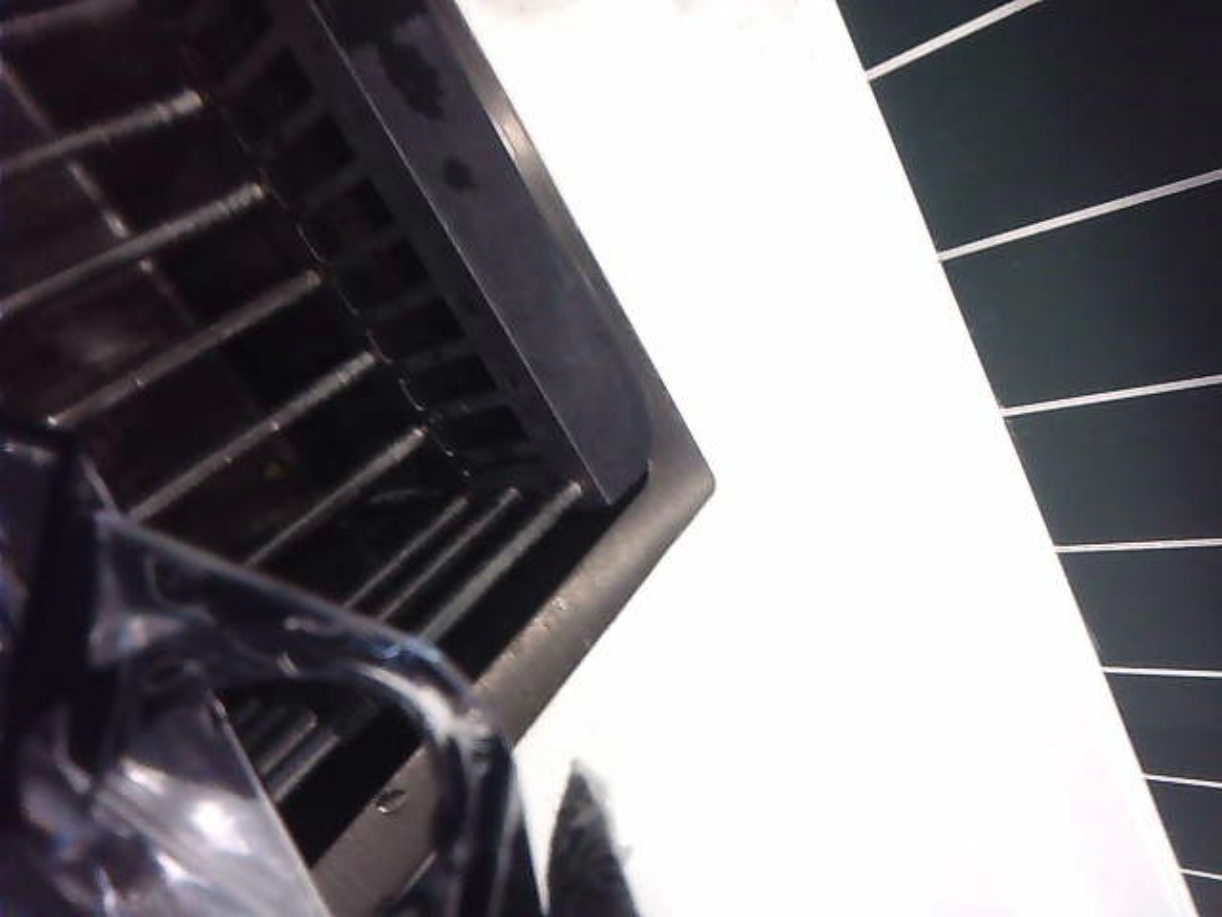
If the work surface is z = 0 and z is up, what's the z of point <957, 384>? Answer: Its height is 50 millimetres.
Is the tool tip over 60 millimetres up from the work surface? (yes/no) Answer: yes
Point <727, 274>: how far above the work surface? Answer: It's 0 millimetres up.
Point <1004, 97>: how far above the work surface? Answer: It's 100 millimetres up.
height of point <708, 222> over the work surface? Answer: It's 0 millimetres up.
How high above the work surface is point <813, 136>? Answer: It's 36 millimetres up.
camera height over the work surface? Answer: The camera is at 211 millimetres.
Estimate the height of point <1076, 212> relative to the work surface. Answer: Its height is 110 millimetres.
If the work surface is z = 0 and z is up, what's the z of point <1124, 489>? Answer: Its height is 94 millimetres.
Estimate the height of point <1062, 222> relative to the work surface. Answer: It's 105 millimetres up.
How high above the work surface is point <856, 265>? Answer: It's 31 millimetres up.
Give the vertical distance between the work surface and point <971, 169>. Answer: It's 81 millimetres up.
